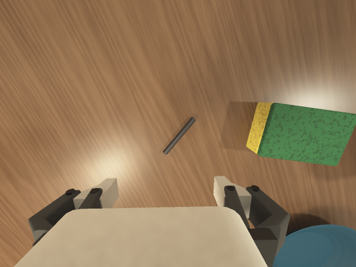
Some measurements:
depth reading for the plate at [318, 247] (cm) = 21.6
distance from the plate at [318, 247] to point [199, 46] (cm) = 34.9
proximity winner point [151, 189] vs point [78, 42] = point [78, 42]
point [208, 177] distance from viewpoint (cm) = 19.1
point [310, 238] distance from viewpoint (cm) = 21.2
distance from camera to the sponge at [300, 132] (cm) = 14.2
measured depth of point [41, 166] (cm) = 18.9
